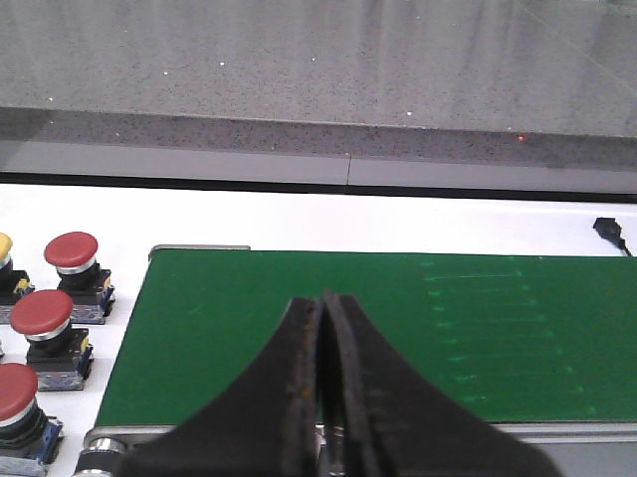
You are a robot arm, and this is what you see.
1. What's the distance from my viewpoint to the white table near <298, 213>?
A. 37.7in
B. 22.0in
B
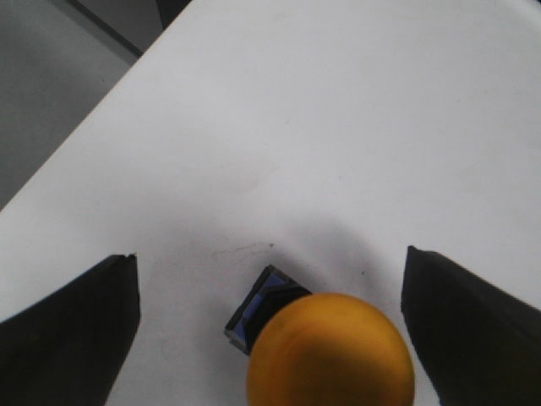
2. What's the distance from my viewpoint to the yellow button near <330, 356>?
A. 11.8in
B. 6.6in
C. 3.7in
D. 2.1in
C
